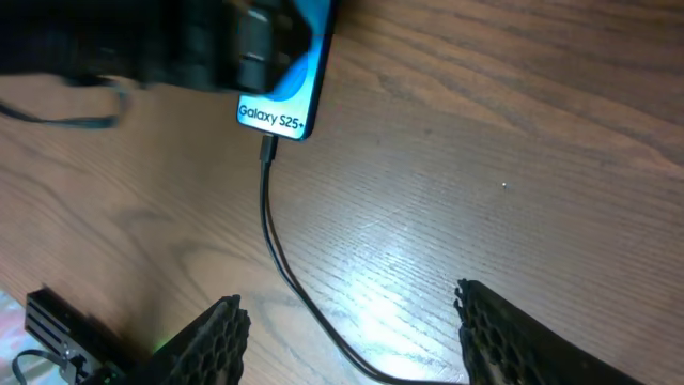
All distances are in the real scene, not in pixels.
Distance from pixel (17, 111) to pixel (165, 194)?
11.3 inches.
What is the distance between the camera and pixel (369, 358)?
11.4 inches.
What's the camera depth reading for pixel (150, 45)?
7.0 inches.
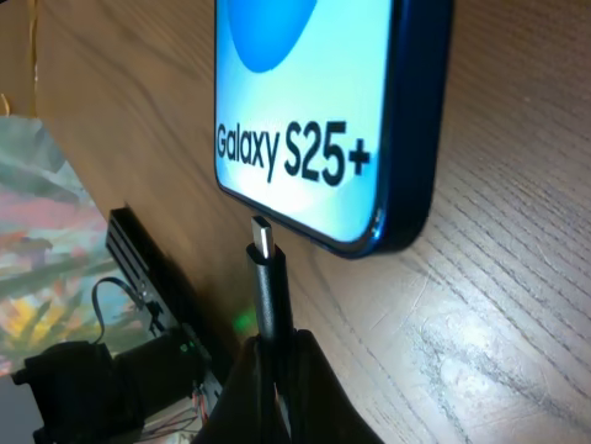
Distance from pixel (390, 412) to the charger at pixel (270, 290)?
8.4 inches.
What is the distance between the camera and pixel (21, 285)?
35.6 inches.
What's the camera depth reading for the charger at pixel (270, 290)?
3.5 inches.
